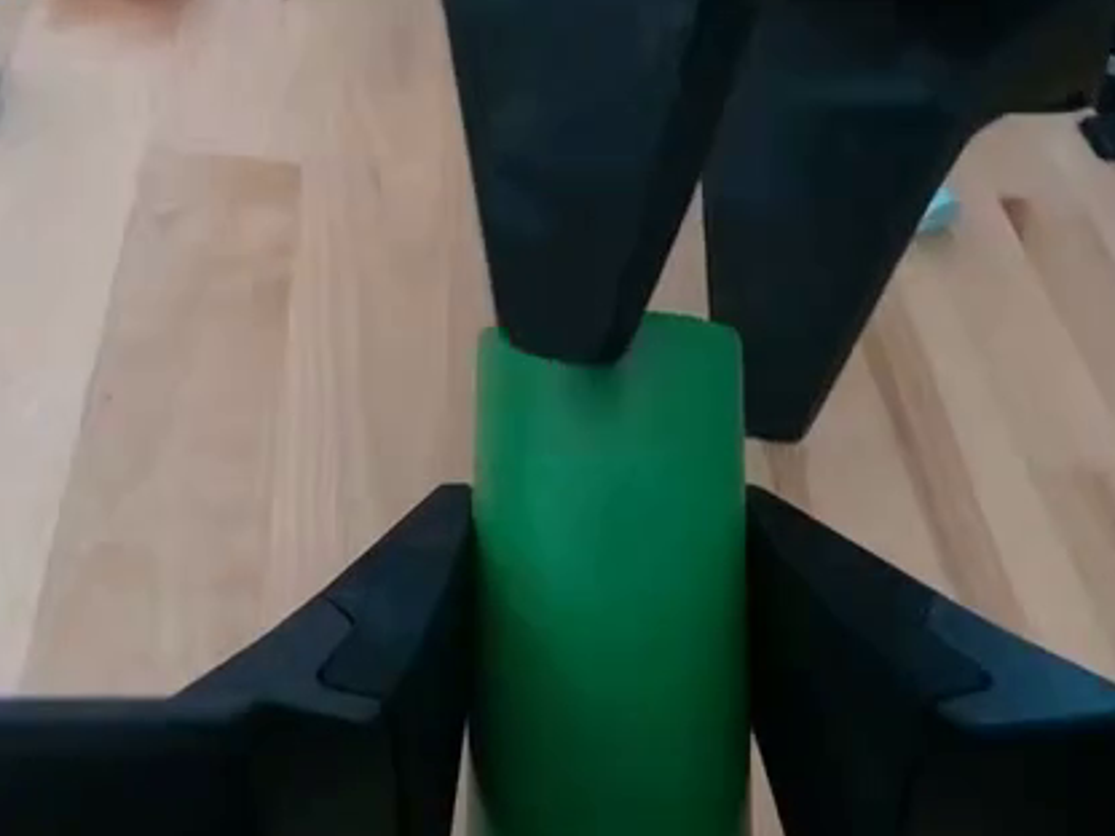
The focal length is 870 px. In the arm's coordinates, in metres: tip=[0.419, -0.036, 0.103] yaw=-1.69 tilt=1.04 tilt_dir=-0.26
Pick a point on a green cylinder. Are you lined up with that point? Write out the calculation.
Green cylinder: at (609, 566)
Spot straight below the gripper: (596, 540)
Error right in the image ≈ -0.007 m
Error up in the image ≈ -0.016 m
Image right, in the arm's axes = (cos(yaw), sin(yaw)) = (cos(-1.69), sin(-1.69)) = (-0.119, -0.993)
Image up, in the arm's axes = (-sin(yaw), cos(yaw)) = (0.993, -0.119)
Move = error right × image right + error up × image up = -0.007 × (-0.119, -0.993) + (-0.016) × (0.993, -0.119) = (-0.015, 0.009) m
New position = tip + move = (0.419, -0.036) + (-0.015, 0.009) = (0.404, -0.027) m
Distance to move = √((-0.015)² + 0.009²) = 0.017 m
Lined up (within 0.02 m)? 0.017 < 0.02, so yes
